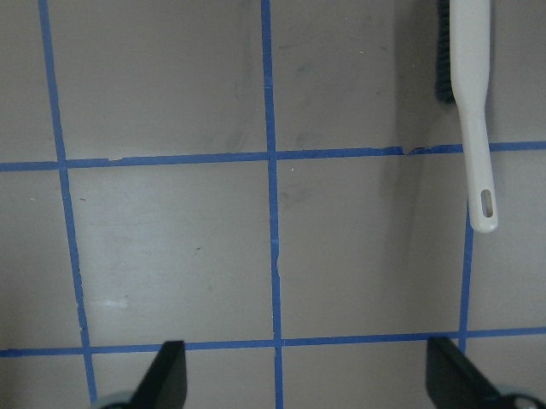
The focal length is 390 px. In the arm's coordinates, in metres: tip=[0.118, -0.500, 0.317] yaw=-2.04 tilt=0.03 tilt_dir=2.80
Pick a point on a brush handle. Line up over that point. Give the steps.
Brush handle: at (469, 14)
Going straight down, the gripper lands at: (284, 219)
Gap right in the image ≈ 0.184 m
Gap up in the image ≈ 0.211 m
Image right, in the arm's axes = (cos(yaw), sin(yaw)) = (cos(-2.04), sin(-2.04)) = (-0.452, -0.892)
Image up, in the arm's axes = (-sin(yaw), cos(yaw)) = (0.892, -0.452)
Move = gap right × image right + gap up × image up = 0.184 × (-0.452, -0.892) + 0.211 × (0.892, -0.452) = (0.105, -0.260) m
New position = tip + move = (0.118, -0.500) + (0.105, -0.260) = (0.223, -0.760) m
Distance to move = √(0.105² + (-0.260)²) = 0.280 m
Lined up before moving (within 0.02 m)? 0.280 ≥ 0.02, so no
